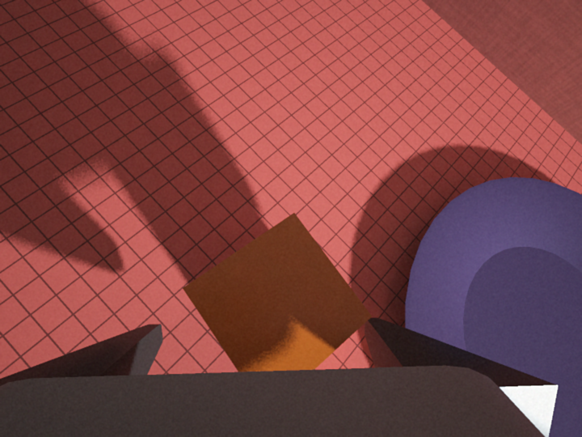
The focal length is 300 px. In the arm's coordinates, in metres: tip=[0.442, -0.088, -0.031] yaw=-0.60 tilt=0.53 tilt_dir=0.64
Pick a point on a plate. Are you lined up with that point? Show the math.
Plate: at (508, 284)
Going straight down, the gripper lands at: (258, 325)
Error right in the image ≈ 0.139 m
Error up in the image ≈ 0.018 m
Image right, in the arm's axes = (cos(yaw), sin(yaw)) = (cos(-0.60), sin(-0.60)) = (0.825, -0.565)
Image up, in the arm's axes = (-sin(yaw), cos(yaw)) = (0.565, 0.825)
Move = error right · image right + error up · image up = 0.139 · (0.825, -0.565) + 0.018 · (0.565, 0.825) = (0.125, -0.064) m
Target = tip + move = (0.442, -0.088) + (0.125, -0.064) = (0.567, -0.152) m
Distance to move = √(0.125² + (-0.064)²) = 0.140 m
Lined up (within 0.02 m)? 0.140 ≥ 0.02, so no
